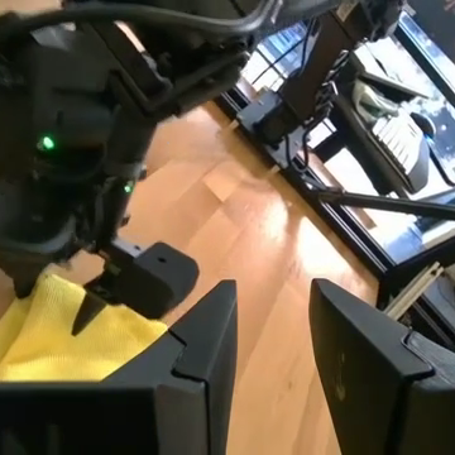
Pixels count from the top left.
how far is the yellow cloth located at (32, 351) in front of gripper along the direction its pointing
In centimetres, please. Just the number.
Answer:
17.8
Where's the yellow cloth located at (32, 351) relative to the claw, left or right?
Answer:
left
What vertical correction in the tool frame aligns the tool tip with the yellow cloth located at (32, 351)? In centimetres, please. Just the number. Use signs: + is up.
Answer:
-14.8
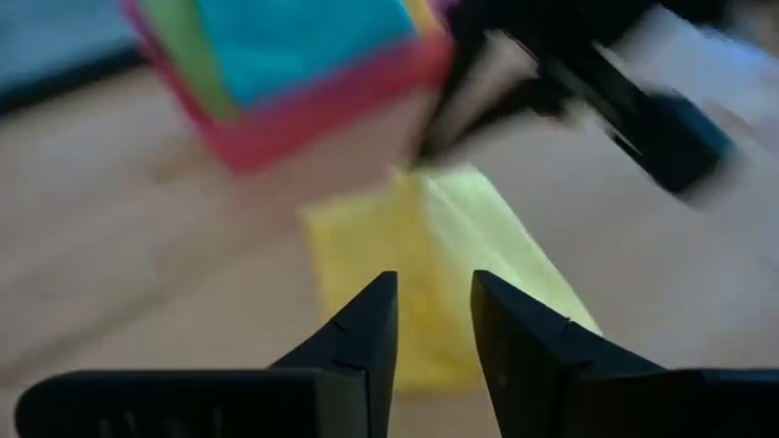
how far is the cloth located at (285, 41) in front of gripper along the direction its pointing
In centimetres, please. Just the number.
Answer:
22.5
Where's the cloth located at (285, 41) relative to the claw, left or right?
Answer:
left
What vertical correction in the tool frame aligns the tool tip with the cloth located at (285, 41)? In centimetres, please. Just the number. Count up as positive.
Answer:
+8.3
